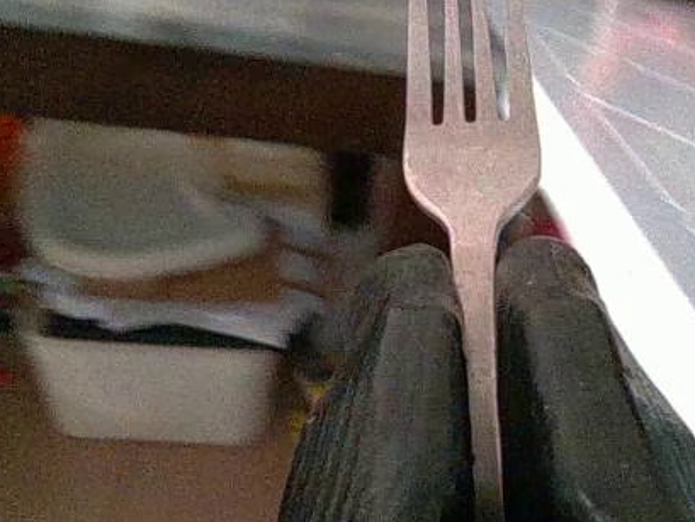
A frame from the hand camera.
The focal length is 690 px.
(1) camera to pixel (x=118, y=196) distance pls
Solution: 94.9cm.
(2) ok so pixel (x=143, y=349) and pixel (x=425, y=291), which one is further away from the camera in this shot
Solution: Pixel (x=143, y=349).
(3) Estimate the distance from the camera to the silver fork at (x=469, y=141).
Solution: 11.6cm.
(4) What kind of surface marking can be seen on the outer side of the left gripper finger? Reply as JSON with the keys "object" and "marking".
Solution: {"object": "left gripper finger", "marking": "ridges"}
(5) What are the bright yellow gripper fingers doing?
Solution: They're black, not yellow, and are gripping something.
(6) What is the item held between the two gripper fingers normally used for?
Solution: It is normally used for picking up and eating food.
(7) From where this photo was taken, how far away is pixel (x=661, y=259)?
Solution: 25.5cm.
